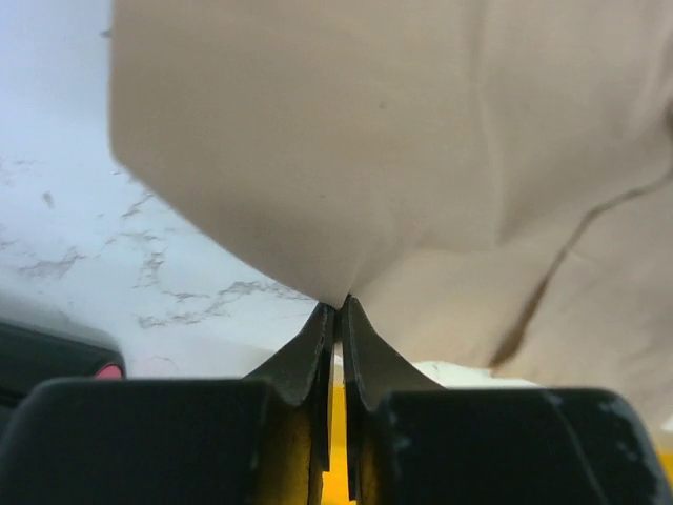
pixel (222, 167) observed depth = 0.25 m
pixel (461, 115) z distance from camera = 0.21 m
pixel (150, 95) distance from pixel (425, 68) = 0.15 m
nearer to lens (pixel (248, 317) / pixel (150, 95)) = Pixel (150, 95)
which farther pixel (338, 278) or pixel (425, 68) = Pixel (338, 278)
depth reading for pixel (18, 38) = 0.22 m
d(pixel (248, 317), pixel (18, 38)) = 0.21 m
